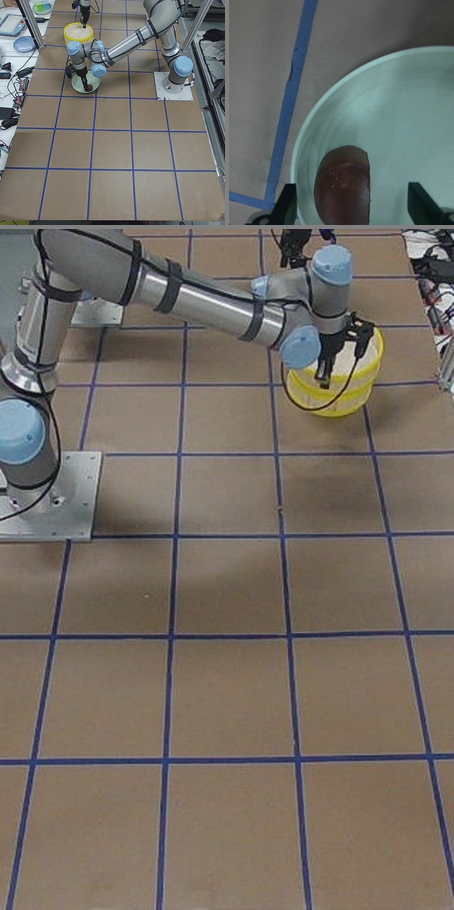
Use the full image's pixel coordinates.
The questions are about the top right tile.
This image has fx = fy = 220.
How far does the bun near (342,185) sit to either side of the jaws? Left 7mm.
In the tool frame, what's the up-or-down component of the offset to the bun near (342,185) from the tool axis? Up 11mm.
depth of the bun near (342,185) 145mm.
